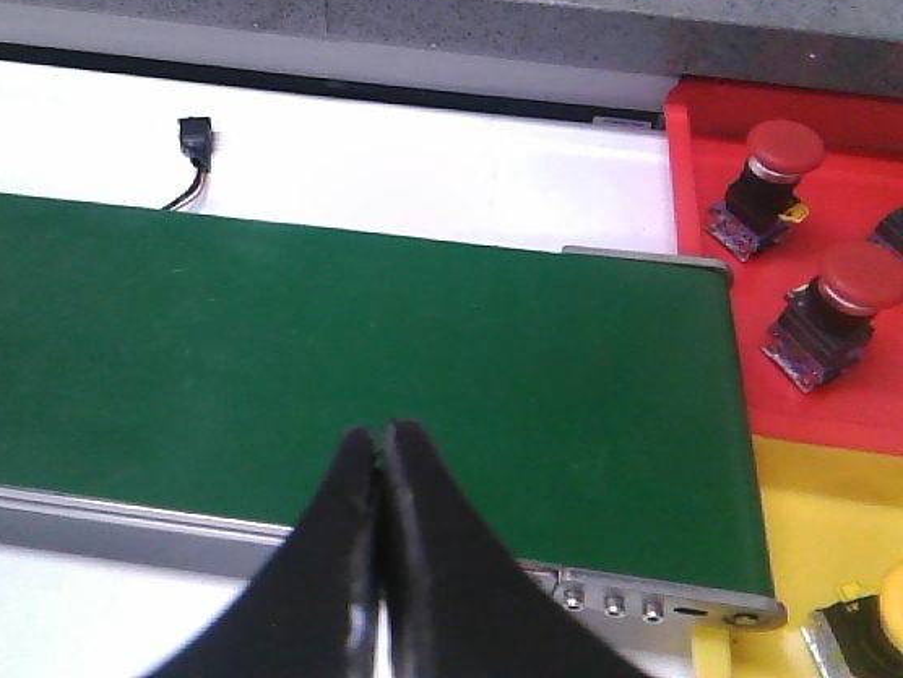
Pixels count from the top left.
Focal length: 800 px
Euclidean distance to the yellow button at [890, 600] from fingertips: 25 cm
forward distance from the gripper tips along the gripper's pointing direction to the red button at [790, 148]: 31 cm
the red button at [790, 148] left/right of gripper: Right
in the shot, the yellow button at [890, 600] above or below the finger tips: Below
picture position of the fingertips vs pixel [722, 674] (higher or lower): Higher
